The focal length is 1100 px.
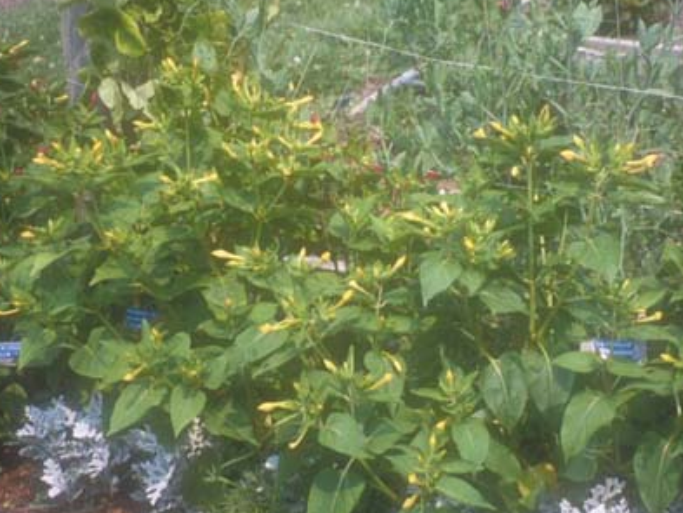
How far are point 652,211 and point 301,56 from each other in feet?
7.72

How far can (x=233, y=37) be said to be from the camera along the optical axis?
3.44 metres

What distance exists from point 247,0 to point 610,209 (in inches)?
56.3

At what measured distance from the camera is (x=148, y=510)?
2896 millimetres

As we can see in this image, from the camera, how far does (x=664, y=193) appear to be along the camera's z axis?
2.61 metres

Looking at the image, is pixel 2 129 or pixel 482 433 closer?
pixel 482 433

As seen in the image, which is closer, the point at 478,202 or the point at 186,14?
the point at 478,202

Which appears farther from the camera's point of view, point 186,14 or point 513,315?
point 186,14

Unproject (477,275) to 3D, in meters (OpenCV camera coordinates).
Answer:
(0.28, 0.04, 2.25)

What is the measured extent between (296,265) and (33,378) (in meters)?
1.05

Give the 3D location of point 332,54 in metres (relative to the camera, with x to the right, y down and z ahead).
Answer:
(-0.04, -1.07, 5.82)

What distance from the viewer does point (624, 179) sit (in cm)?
237

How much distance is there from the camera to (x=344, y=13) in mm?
6613

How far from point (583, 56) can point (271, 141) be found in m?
1.48

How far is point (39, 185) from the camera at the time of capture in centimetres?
281

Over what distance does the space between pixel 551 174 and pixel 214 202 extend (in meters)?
0.80

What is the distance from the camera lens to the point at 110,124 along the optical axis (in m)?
3.57

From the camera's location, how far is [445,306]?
244 cm

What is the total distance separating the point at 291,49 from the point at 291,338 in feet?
5.81

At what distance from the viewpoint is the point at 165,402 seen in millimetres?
2572

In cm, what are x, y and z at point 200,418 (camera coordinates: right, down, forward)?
(-34, 39, 270)
